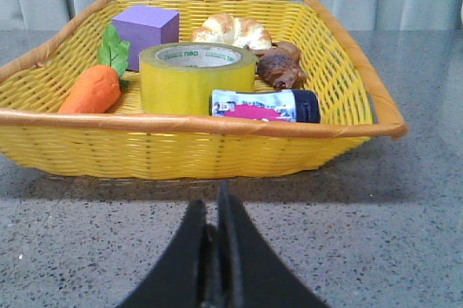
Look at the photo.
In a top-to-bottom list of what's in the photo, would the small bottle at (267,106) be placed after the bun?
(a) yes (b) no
a
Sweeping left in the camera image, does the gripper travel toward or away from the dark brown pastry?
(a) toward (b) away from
b
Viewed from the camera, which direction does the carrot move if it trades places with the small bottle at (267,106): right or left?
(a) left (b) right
b
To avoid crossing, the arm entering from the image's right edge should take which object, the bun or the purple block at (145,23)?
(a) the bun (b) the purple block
a
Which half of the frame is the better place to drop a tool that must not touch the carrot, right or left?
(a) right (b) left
a
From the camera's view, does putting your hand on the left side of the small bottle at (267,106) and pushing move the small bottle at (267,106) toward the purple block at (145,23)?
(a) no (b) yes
a
